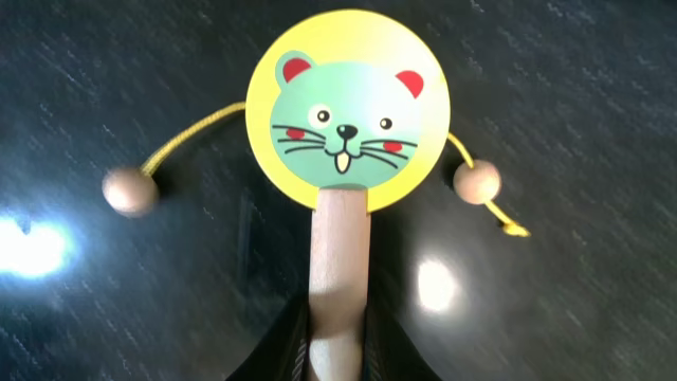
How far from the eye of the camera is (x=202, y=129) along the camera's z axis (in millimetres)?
96

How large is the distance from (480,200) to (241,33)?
0.08 m

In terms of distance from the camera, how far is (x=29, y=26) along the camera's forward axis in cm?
9.1

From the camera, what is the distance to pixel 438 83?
0.08 meters

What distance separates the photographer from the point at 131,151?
9.6 centimetres

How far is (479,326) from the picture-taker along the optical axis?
0.10m

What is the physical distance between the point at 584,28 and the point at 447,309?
0.09 metres

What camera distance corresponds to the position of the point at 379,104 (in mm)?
81

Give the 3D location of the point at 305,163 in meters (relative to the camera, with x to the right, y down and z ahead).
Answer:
(-0.007, -0.007, 0.082)

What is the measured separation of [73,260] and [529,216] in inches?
5.25

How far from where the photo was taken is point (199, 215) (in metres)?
0.10

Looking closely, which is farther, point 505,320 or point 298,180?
point 505,320

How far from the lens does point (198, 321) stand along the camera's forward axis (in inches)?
4.06

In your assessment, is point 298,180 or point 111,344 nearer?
point 298,180

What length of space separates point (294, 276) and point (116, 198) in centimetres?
5.2

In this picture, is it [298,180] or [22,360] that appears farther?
[22,360]

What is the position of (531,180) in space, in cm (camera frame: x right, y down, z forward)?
(5.6, -0.4, 9.9)
